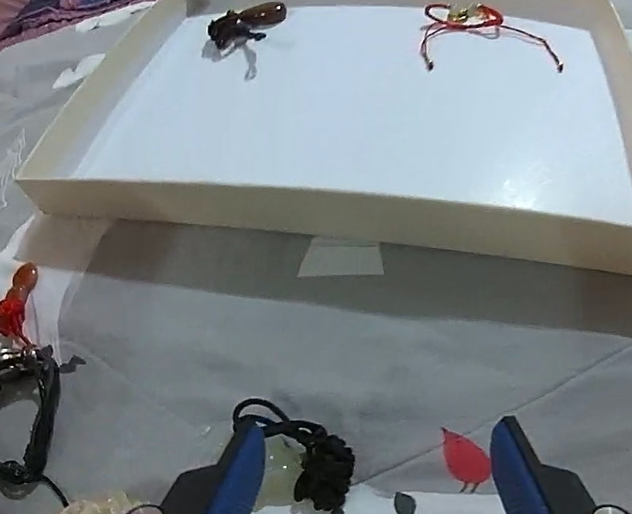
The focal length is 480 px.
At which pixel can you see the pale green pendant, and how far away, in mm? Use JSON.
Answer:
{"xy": [280, 461], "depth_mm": 158}

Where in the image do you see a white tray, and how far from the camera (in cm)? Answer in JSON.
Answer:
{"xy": [357, 209], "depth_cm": 18.4}

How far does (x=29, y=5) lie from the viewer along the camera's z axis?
1219mm

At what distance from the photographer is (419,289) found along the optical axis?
18.8cm

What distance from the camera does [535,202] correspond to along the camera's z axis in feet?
0.66

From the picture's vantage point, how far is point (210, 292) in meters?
0.20

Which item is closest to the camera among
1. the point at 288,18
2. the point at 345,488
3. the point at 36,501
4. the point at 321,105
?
the point at 345,488

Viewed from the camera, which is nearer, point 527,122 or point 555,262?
point 555,262

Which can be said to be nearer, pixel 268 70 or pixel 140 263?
pixel 140 263

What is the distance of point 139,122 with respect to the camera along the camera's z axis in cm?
28.4

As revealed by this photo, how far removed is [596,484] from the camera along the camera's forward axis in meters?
0.13

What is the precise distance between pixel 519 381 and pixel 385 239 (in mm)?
79

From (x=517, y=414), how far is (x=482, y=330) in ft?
0.12

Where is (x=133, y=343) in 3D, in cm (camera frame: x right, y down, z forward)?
(-8.1, 3.6, 19.8)

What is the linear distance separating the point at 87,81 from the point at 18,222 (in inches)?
3.86

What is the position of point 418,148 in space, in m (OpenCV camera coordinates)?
(0.050, -0.054, 0.229)

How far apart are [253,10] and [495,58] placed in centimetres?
17.8

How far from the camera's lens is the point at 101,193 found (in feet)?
0.71

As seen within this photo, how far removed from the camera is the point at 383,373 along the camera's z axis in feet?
0.56

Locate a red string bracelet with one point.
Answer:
(461, 19)
